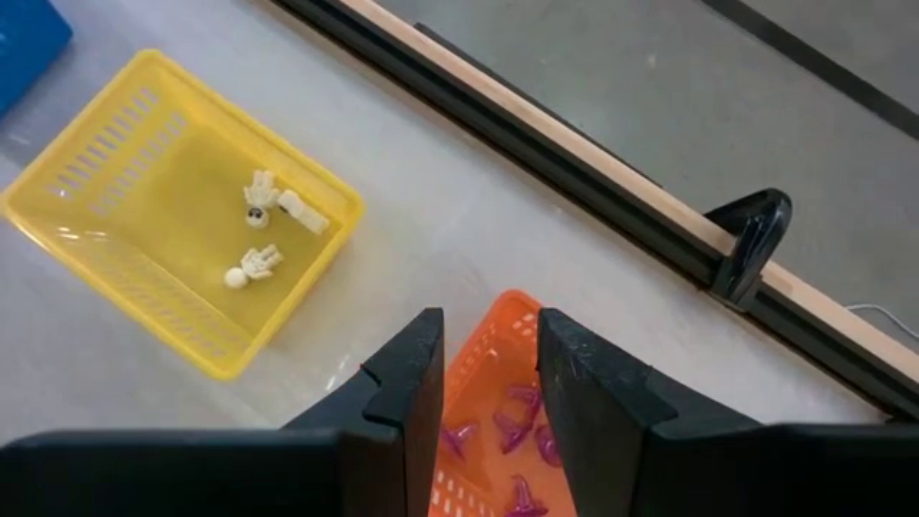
which way does the orange basket @ (x=494, y=430) need to move to get to the yellow basket @ (x=86, y=236)? left or right?
[a] left
[b] right
a
The direction from the orange basket @ (x=494, y=430) to the yellow basket @ (x=86, y=236) in the image: down or up?
[a] up
[b] down
a
